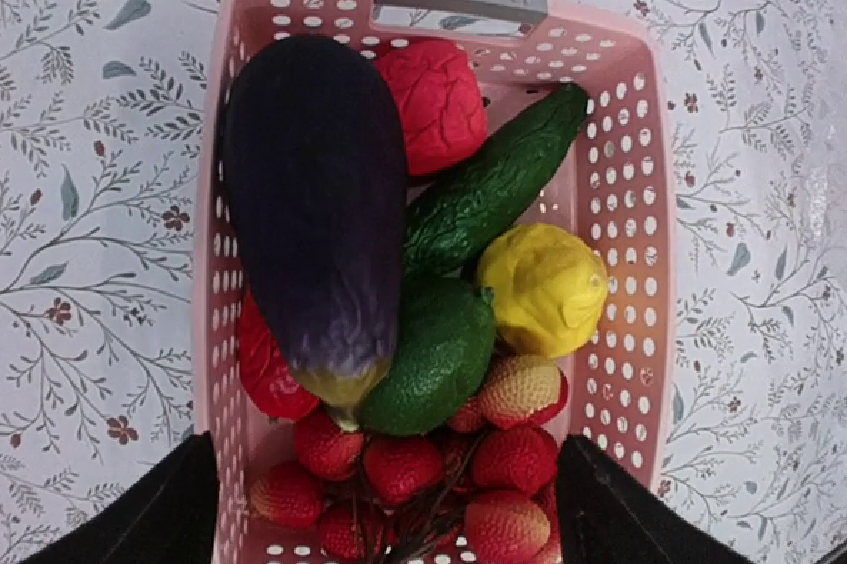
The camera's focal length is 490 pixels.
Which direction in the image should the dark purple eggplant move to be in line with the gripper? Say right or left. right
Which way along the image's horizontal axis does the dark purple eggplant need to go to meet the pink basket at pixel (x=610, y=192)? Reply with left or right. right
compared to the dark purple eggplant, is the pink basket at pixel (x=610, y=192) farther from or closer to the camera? farther
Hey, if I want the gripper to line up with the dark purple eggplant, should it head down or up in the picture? up
